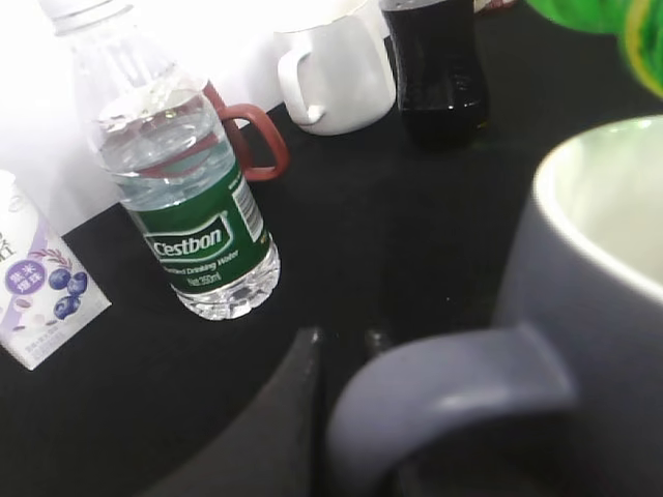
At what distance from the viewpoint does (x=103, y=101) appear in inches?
8.31

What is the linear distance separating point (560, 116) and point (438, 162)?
0.09m

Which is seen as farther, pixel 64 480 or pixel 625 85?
pixel 625 85

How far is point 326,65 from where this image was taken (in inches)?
15.13

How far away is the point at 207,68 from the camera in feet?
1.48

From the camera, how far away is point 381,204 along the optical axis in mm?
314

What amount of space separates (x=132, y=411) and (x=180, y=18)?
1.048 ft

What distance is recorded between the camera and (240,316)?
269 millimetres

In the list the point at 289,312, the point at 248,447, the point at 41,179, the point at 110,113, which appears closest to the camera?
the point at 248,447

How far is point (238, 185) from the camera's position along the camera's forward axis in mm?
245

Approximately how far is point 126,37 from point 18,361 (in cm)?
19.7

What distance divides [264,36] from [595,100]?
29.1cm

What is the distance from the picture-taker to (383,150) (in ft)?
1.20

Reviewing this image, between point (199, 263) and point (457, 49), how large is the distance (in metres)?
0.20

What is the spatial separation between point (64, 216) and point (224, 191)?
0.22 meters

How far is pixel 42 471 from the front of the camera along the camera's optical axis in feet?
0.74

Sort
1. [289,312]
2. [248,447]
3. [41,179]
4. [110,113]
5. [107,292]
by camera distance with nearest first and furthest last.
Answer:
[248,447], [110,113], [289,312], [107,292], [41,179]

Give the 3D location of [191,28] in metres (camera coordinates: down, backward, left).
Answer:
(-0.170, -0.430, 0.118)

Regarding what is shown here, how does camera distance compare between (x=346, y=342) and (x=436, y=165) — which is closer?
(x=346, y=342)

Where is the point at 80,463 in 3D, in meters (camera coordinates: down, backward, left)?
(0.101, -0.223, 0.109)

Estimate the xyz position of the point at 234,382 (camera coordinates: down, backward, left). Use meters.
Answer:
(0.069, -0.235, 0.045)

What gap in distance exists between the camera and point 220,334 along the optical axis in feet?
0.86

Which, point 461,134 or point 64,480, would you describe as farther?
point 461,134
